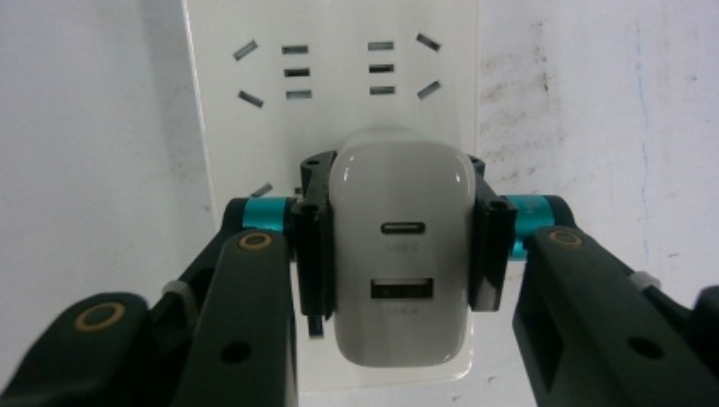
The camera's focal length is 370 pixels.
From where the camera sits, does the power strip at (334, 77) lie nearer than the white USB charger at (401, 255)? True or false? false
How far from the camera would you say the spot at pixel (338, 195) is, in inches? Estimated at 3.3in.
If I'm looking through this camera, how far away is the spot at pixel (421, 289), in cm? The camera is 8.8cm from the spot at pixel (421, 289).
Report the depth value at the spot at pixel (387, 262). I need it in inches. Approximately 3.4in.
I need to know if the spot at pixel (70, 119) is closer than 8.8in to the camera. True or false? true
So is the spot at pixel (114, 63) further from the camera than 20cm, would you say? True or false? false
